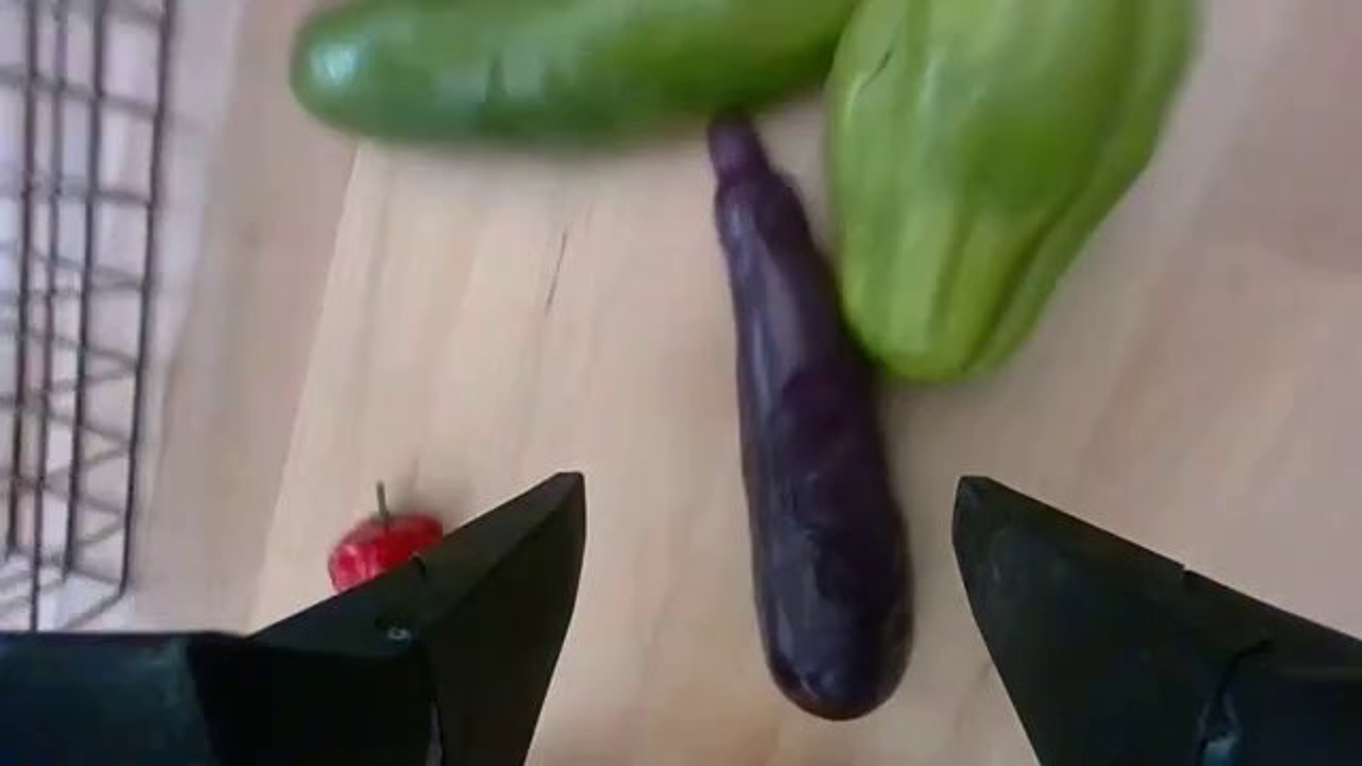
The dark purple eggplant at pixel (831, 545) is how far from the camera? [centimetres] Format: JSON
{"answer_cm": 17.6}

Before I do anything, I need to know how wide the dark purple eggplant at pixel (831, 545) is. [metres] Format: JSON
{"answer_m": 0.035}

